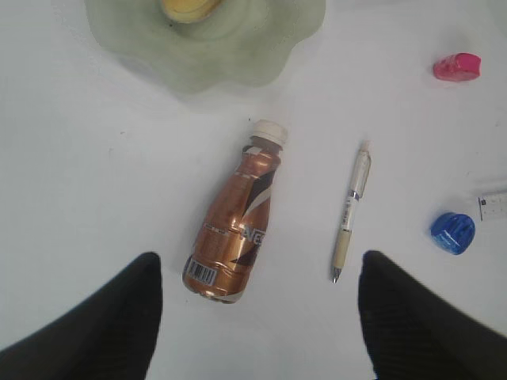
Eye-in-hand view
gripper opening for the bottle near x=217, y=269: 5 centimeters
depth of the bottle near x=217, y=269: 33 centimeters
